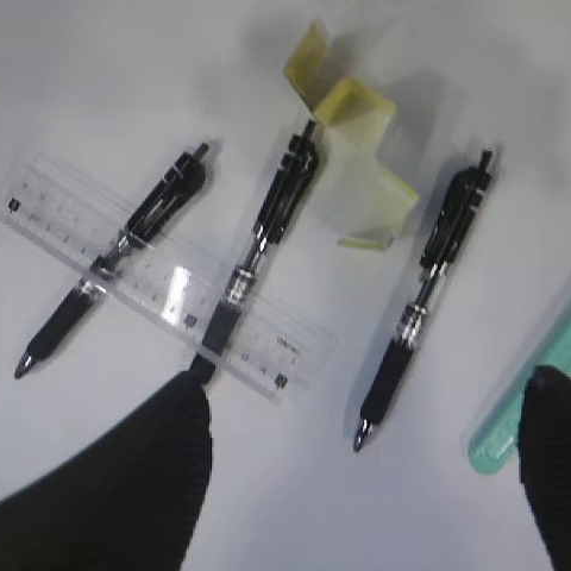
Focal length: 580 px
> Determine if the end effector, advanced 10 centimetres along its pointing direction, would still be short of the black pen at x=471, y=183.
yes
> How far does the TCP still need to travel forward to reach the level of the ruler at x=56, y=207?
In the pointing direction, the distance still to close between the jaws and the ruler at x=56, y=207 is 6.8 inches.
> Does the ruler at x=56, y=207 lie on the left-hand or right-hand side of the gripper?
Relative to the end effector, the ruler at x=56, y=207 falls on the left.
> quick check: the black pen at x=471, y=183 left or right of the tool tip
The lateral correction needed for the black pen at x=471, y=183 is to the right.
